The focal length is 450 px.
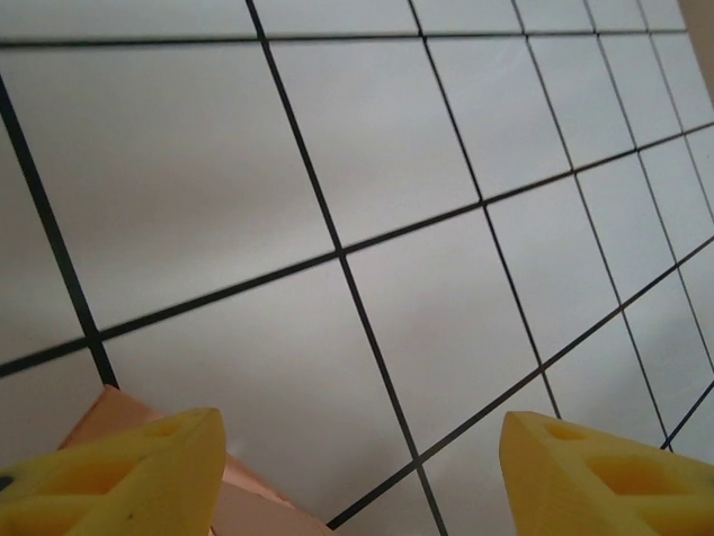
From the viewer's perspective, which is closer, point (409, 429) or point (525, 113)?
point (409, 429)

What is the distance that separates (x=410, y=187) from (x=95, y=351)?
0.155 metres

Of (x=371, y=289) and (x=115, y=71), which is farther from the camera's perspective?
(x=371, y=289)

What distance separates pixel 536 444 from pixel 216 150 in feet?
0.501

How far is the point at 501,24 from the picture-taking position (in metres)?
0.292

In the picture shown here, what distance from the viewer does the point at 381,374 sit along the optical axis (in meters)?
0.198

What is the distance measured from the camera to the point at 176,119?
6.67 inches

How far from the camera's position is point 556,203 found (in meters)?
0.289

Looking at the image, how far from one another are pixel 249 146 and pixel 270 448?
0.120m

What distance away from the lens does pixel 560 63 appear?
32.1 cm

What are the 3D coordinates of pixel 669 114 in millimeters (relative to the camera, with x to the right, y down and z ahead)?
(287, -141, 406)

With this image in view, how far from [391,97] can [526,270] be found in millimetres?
125

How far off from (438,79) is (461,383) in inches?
6.57

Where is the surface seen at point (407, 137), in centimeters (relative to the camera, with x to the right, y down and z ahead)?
(2.6, -6.7, 23.0)

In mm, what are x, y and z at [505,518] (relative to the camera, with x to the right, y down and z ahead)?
(74, 125, 220)

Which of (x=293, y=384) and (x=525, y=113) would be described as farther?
(x=525, y=113)

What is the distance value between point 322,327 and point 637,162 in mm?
315

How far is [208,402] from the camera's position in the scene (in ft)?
0.519

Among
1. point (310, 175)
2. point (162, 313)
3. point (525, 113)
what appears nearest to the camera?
point (162, 313)

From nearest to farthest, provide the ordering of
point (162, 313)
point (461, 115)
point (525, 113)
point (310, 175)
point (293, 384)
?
point (162, 313)
point (293, 384)
point (310, 175)
point (461, 115)
point (525, 113)

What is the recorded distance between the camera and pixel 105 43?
0.527 ft

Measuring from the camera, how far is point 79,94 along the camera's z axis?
0.153 m

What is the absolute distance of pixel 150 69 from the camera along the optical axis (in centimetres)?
16.8
